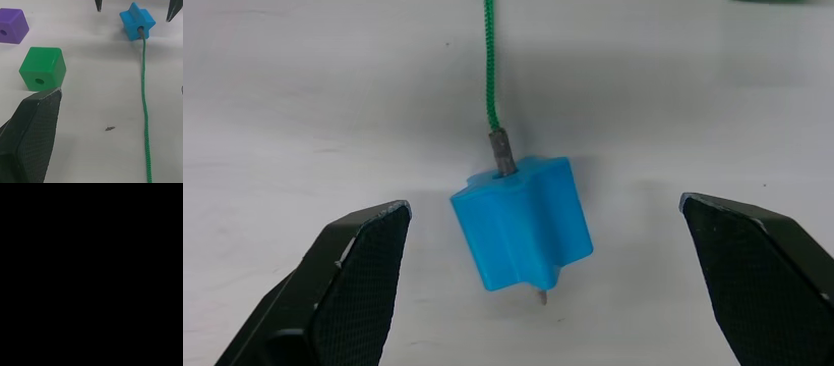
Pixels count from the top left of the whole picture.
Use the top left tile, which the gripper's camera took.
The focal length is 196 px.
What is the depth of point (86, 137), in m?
0.143
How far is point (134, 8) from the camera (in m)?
0.214
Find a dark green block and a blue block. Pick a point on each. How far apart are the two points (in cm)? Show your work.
Dark green block: at (43, 69), depth ≈ 15.8 cm
Blue block: at (138, 21), depth ≈ 20.2 cm
Gap in the image plane ≈ 9.8 cm
Depth gap = 20.2 - 15.8 = 4.4 cm
Straight-line distance = √(gap in the image plane² + depth gap²) = √(9.8² + 4.4²) = 10.7 cm
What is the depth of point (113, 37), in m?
0.223
